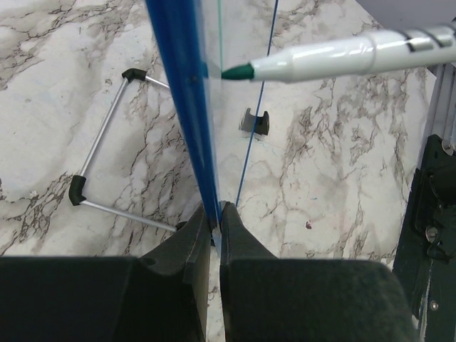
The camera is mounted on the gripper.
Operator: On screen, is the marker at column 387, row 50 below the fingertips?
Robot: No.
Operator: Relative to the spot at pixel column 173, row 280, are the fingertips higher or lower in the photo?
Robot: In the photo, the fingertips appear higher than the spot at pixel column 173, row 280.
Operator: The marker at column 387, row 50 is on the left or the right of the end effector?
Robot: My answer: right.
